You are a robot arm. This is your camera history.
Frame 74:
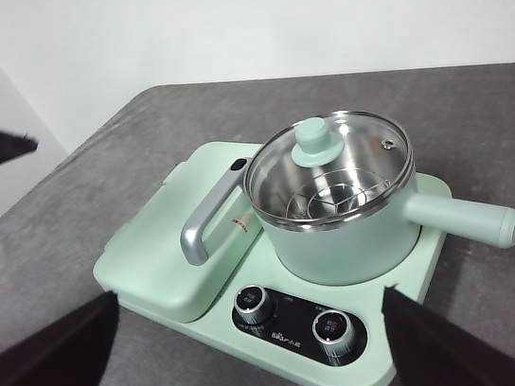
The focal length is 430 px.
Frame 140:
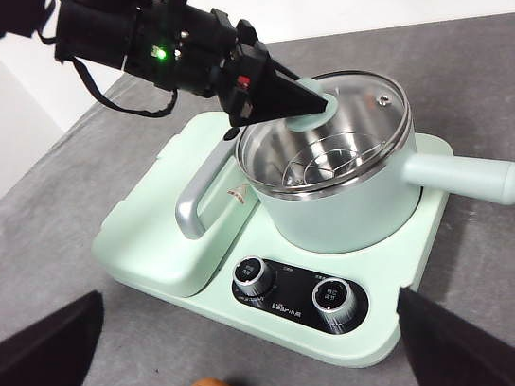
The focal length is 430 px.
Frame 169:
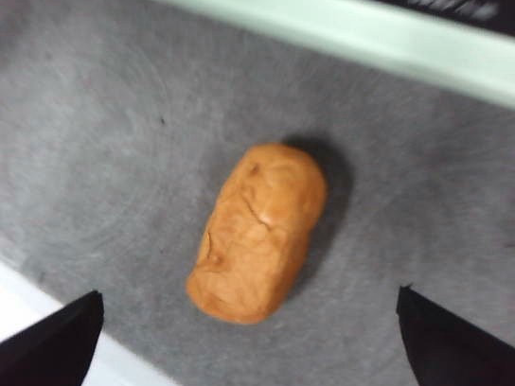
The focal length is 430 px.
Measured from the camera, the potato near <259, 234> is 7.7 inches away.
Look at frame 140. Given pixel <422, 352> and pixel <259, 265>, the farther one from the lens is pixel <259, 265>.
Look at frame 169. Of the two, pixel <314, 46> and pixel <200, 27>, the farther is pixel <200, 27>.
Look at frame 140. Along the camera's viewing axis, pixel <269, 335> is 14.6 inches out.
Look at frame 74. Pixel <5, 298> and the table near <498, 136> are 29.4 inches apart.
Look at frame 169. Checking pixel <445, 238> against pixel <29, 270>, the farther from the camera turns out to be pixel <29, 270>.
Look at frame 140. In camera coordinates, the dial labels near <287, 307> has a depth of 14.8 inches.
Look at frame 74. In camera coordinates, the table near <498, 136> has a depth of 21.7 inches.
